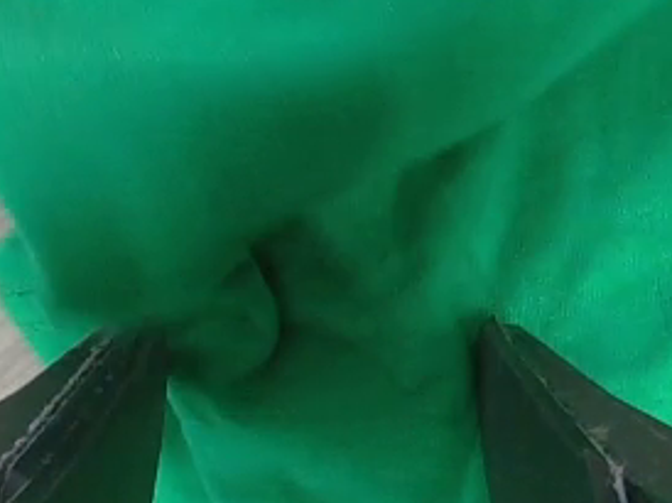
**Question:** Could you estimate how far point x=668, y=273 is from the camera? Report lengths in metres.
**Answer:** 0.156 m.

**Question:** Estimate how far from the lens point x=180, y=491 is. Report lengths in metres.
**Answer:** 0.169 m.

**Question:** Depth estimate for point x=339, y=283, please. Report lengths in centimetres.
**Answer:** 16.0 cm.

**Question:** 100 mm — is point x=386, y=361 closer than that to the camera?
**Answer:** No.

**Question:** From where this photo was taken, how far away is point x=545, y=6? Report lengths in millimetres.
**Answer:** 146 mm.

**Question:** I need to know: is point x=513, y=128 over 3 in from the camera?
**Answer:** Yes.

